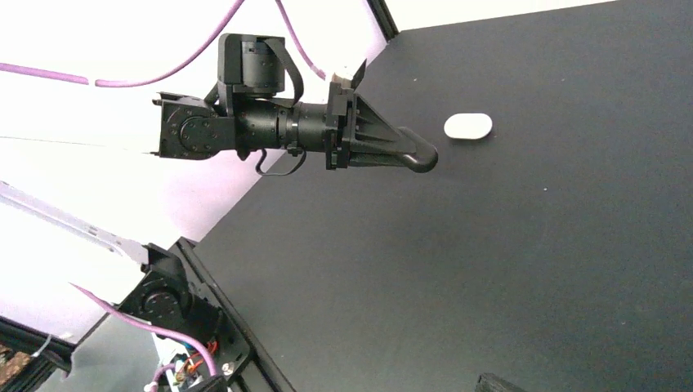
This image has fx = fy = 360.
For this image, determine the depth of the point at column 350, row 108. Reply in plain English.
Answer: About 383 millimetres.
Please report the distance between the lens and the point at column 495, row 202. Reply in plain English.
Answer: The camera is 408 millimetres from the point at column 495, row 202.
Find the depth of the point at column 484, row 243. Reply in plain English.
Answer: Roughly 382 millimetres.
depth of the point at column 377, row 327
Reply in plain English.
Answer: Its depth is about 382 millimetres.
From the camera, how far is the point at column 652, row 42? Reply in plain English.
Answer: Approximately 445 millimetres.
